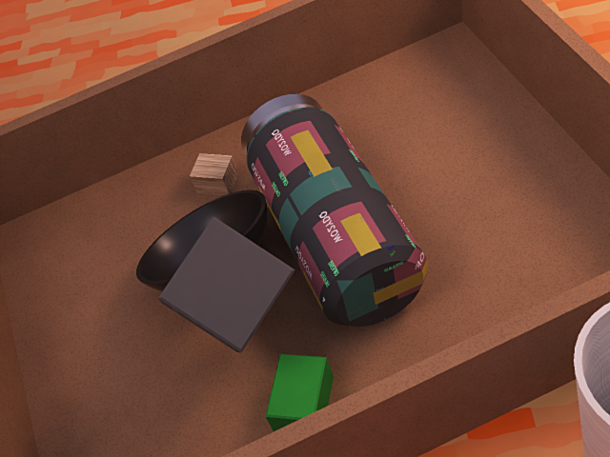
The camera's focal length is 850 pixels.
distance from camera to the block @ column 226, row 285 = 42.7 centimeters.
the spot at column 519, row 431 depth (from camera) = 44.2 centimeters.
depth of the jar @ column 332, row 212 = 46.9 centimeters.
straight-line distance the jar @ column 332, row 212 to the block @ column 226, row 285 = 7.8 centimeters.
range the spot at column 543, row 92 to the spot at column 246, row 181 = 20.8 centimeters.
